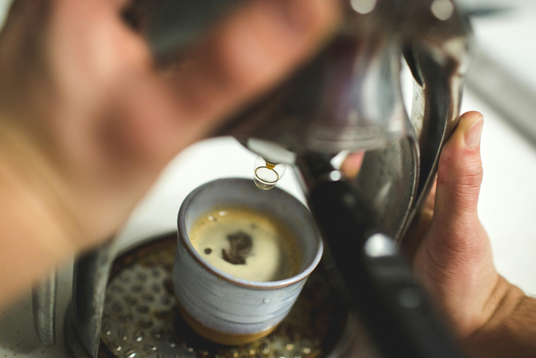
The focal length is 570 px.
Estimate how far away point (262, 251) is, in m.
0.337
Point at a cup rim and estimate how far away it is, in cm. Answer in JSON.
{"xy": [227, 275], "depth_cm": 27.3}
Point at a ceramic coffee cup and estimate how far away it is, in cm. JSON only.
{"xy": [226, 291], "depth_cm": 27.8}
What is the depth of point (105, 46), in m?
0.198
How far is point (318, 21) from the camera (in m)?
0.186
